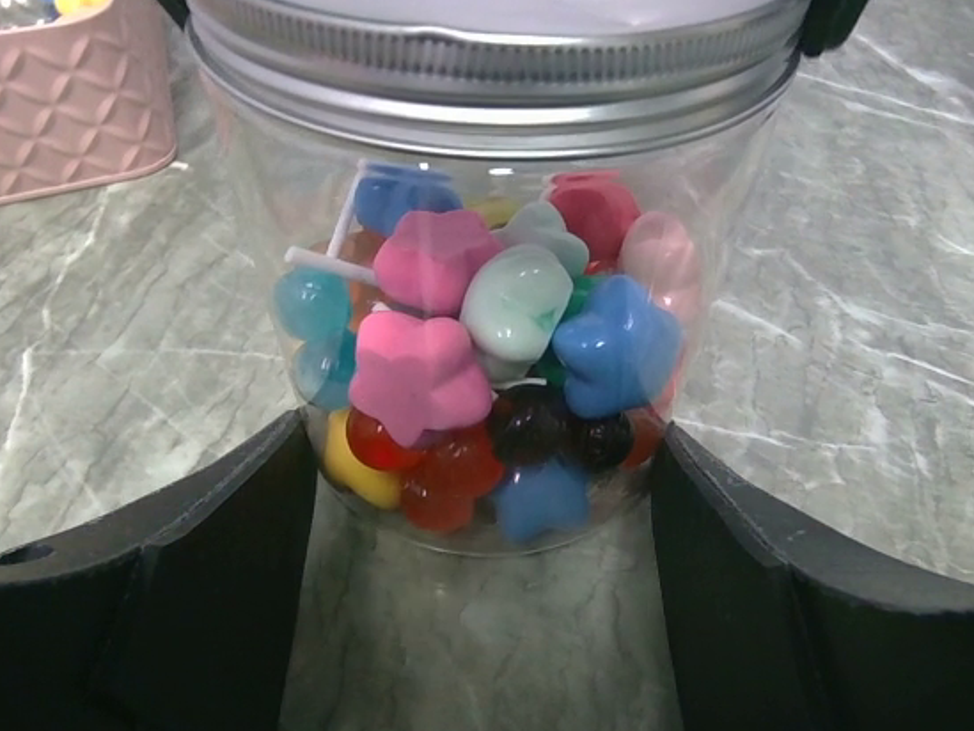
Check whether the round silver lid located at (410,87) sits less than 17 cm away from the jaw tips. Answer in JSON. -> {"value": true}
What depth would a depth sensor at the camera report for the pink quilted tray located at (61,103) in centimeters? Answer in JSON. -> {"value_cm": 20.1}
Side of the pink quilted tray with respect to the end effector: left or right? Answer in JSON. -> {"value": "left"}
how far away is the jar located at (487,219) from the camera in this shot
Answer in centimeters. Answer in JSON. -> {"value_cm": 8.4}
